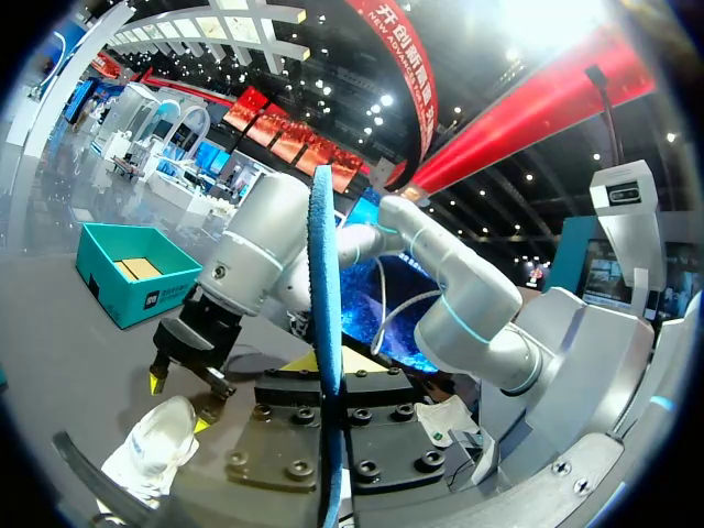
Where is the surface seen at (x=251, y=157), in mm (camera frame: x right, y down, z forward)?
(-2894, -3292, 6358)

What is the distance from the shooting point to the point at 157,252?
686 mm

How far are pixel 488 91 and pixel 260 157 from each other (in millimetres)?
6514

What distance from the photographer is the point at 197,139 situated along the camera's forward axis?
14.864 feet

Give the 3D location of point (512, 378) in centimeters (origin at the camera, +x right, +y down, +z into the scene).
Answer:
(30.8, 21.2, 30.4)

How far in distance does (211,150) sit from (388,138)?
5.285 meters

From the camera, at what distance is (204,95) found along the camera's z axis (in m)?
4.989

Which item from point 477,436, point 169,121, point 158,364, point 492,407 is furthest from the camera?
point 169,121

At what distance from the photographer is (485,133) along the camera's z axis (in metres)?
3.313

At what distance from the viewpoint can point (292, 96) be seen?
18.771 ft

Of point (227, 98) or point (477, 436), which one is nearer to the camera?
point (477, 436)

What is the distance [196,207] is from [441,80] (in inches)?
235.55

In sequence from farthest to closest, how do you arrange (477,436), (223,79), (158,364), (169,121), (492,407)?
(223,79)
(169,121)
(477,436)
(492,407)
(158,364)

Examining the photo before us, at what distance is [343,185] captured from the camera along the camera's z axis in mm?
6976

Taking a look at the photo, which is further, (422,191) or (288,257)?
(422,191)

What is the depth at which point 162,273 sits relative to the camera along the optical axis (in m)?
0.695

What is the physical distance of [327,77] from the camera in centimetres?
453.4

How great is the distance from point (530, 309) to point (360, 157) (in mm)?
7678

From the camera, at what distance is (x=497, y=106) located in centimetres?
271.1

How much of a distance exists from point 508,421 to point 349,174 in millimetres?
7377

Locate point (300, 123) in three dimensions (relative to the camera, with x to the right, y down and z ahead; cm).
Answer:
(-138.1, -446.8, 643.3)

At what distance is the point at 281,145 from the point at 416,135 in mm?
4155
